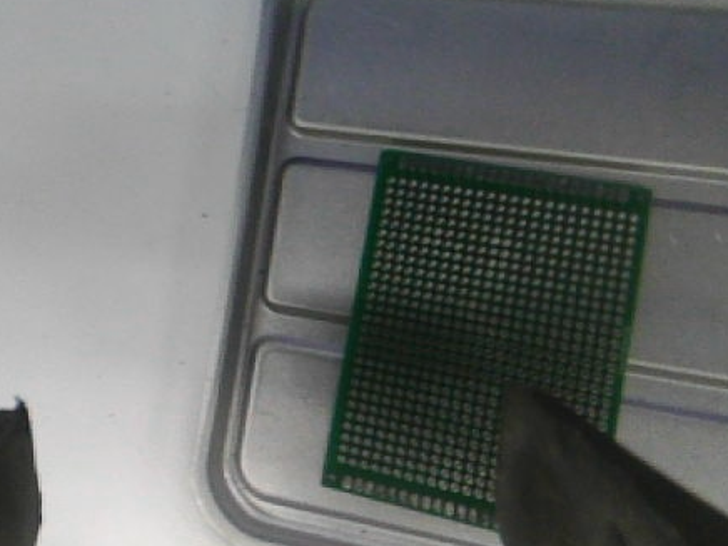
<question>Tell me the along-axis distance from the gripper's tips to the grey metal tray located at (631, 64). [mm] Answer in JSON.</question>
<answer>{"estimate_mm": 95}</answer>
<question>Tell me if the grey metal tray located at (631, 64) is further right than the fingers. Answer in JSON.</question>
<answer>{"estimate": true}</answer>
